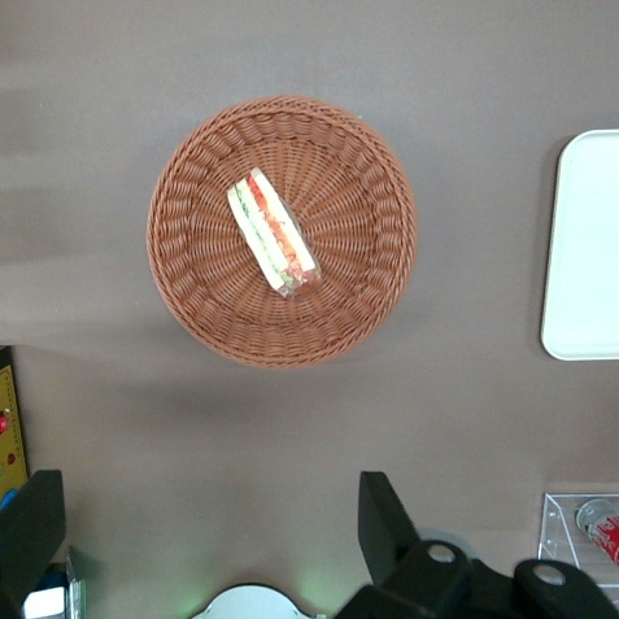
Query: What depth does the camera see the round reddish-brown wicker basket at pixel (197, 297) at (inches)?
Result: 23.6
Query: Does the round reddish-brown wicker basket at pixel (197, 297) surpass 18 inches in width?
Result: no
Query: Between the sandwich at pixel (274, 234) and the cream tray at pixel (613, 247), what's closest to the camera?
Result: sandwich
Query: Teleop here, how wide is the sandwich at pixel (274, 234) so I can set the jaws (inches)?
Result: 2.1
